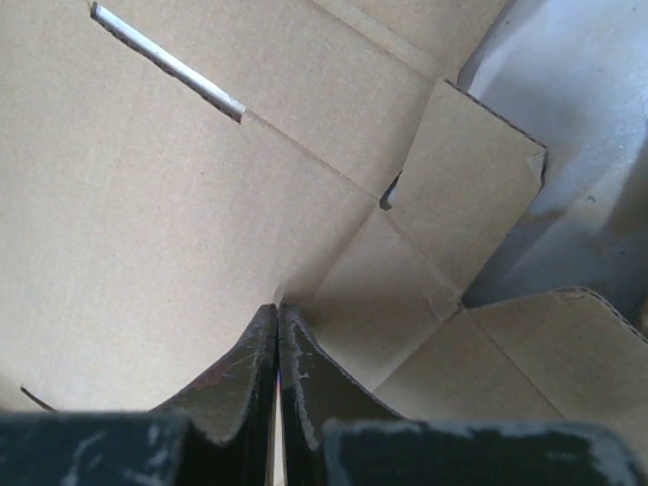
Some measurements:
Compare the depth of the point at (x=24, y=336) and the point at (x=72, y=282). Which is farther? the point at (x=24, y=336)
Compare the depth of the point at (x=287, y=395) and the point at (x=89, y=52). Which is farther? the point at (x=89, y=52)
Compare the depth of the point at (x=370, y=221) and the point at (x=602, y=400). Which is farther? the point at (x=370, y=221)
